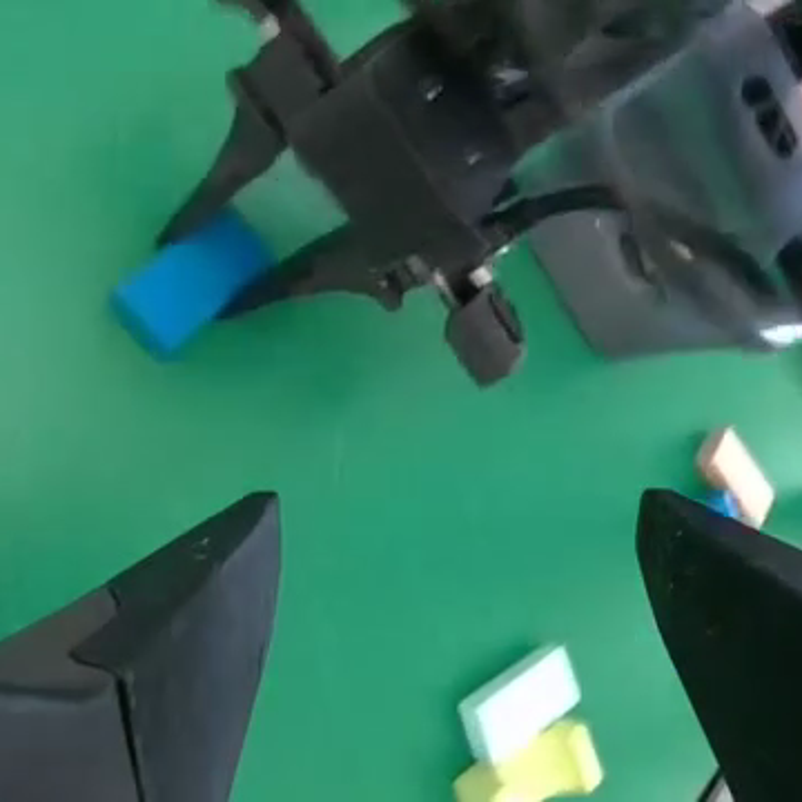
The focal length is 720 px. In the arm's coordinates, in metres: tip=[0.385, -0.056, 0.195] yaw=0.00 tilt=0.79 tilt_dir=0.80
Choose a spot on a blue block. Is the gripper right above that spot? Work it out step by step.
Blue block: at (170, 299)
Going straight down, the gripper lands at: (117, 540)
Offset right in the picture ≈ 0.007 m
Offset up in the picture ≈ 0.088 m
Picture right, in the arm's axes = (cos(yaw), sin(yaw)) = (cos(0.00), sin(0.00)) = (1.000, 0.000)
Picture up, in the arm's axes = (-sin(yaw), cos(yaw)) = (0.000, 1.000)
Move = offset right · picture right + offset up · picture up = 0.007 · (1.000, 0.000) + 0.088 · (0.000, 1.000) = (0.007, 0.088) m
Goal = tip + move = (0.385, -0.056) + (0.007, 0.088) = (0.392, 0.032) m
Length of the move = √(0.007² + 0.088²) = 0.088 m
Lined up (within 0.02 m)? 0.088 ≥ 0.02, so no
